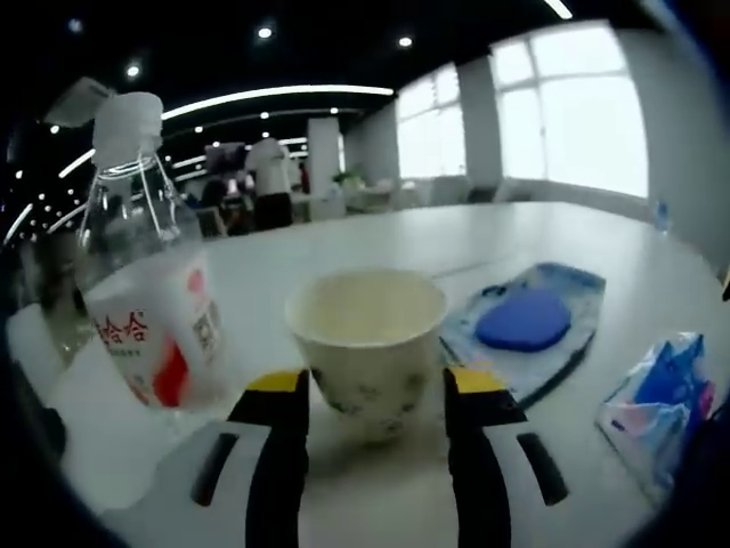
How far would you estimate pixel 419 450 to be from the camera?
0.10 meters

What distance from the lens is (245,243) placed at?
60.8 cm

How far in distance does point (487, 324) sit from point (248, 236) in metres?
0.76

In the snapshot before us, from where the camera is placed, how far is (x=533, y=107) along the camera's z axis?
171.4cm

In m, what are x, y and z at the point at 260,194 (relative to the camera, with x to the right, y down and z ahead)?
(-1.109, -0.712, 2.104)

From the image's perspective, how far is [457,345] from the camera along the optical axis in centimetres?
15.9

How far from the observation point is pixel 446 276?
311 mm

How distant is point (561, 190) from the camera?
1.74 metres

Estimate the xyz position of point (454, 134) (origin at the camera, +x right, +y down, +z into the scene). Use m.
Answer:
(1.125, -1.881, 2.920)

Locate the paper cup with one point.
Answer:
(366,346)

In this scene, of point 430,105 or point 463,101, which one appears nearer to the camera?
point 463,101

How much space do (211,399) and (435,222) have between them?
2.253ft

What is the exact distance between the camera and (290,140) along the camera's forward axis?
16.711 ft

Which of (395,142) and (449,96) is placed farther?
(395,142)

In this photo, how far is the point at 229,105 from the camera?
3.26m

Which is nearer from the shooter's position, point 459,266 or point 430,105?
point 459,266

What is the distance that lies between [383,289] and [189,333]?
9.2 cm

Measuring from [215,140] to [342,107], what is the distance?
306.9 cm
